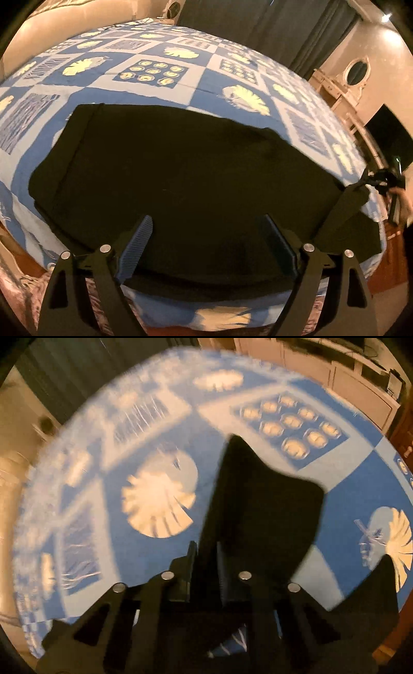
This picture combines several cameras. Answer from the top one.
| range to the blue patterned bedspread near column 155, row 51 | 15.6 inches. |
| farther target (pixel column 103, row 96, the black pants near column 181, row 181) | Pixel column 103, row 96. |
| the blue patterned bedspread near column 155, row 51 / the black pants near column 181, row 181 distance | 19.7 inches. |
| pixel column 136, row 118 distance from viewpoint | 6.5 inches. |
